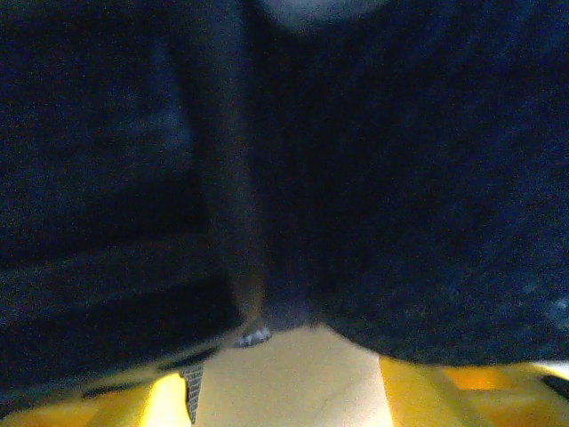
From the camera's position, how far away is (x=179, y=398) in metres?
0.078

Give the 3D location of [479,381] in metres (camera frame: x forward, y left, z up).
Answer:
(0.070, -0.039, -0.034)

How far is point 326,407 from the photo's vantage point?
0.107 meters

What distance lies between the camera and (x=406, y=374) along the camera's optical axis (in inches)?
2.95

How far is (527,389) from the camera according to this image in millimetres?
60

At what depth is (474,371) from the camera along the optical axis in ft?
0.232

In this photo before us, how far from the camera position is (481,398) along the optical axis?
58 mm

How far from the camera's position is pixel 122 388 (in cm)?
6.0

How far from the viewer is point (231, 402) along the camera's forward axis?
0.328 ft

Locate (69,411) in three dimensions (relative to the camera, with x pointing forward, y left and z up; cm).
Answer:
(6.0, 3.7, -3.5)

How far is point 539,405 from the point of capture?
2.25 inches
